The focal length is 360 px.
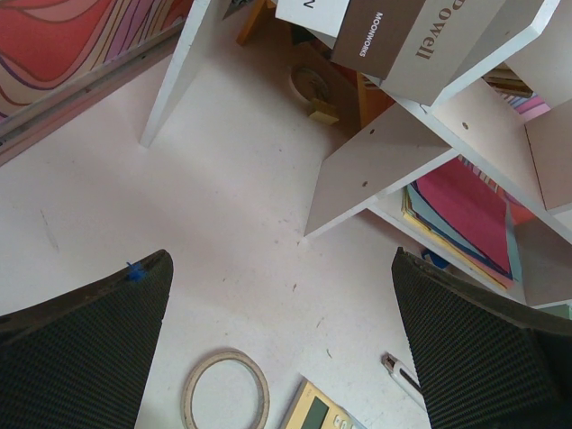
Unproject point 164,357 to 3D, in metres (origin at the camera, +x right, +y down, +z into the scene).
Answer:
(-0.119, 0.139, 0.343)

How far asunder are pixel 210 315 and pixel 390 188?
0.782 feet

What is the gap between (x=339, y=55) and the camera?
23.7cm

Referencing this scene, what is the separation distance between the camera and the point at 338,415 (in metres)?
0.398

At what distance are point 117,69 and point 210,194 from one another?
23.7 cm

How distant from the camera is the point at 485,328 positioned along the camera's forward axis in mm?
81

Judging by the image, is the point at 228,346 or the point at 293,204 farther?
the point at 293,204

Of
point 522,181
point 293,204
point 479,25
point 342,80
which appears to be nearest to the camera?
point 479,25

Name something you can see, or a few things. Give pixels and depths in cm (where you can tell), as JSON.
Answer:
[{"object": "bookshelf", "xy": [376, 161], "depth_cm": 42.9}, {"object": "tape ring", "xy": [225, 394]}]

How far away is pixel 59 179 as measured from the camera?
1.169 ft

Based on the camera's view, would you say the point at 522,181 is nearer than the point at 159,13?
Yes

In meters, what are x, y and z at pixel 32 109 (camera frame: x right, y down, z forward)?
(-0.299, -0.124, 0.413)

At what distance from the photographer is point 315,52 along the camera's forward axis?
70.6 cm

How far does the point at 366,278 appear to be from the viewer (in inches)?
20.90

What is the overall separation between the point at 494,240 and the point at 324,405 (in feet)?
1.094

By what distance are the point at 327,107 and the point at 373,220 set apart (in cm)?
20.8

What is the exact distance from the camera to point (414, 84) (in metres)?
0.256

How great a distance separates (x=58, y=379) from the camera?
74 millimetres
